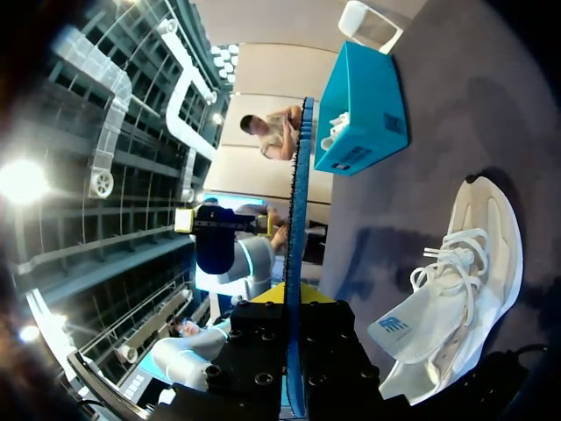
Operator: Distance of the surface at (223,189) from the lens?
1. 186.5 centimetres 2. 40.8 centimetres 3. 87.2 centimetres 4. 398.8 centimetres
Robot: 1
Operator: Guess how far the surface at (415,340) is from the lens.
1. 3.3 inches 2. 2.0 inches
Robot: 1
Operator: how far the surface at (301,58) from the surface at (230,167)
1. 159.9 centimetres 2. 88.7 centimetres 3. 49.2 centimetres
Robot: 1
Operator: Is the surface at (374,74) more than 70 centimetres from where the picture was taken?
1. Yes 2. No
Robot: 2
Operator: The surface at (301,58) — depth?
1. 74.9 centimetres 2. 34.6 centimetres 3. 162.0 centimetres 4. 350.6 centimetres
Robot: 3
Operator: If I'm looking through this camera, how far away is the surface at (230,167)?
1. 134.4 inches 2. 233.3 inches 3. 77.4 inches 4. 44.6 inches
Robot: 3
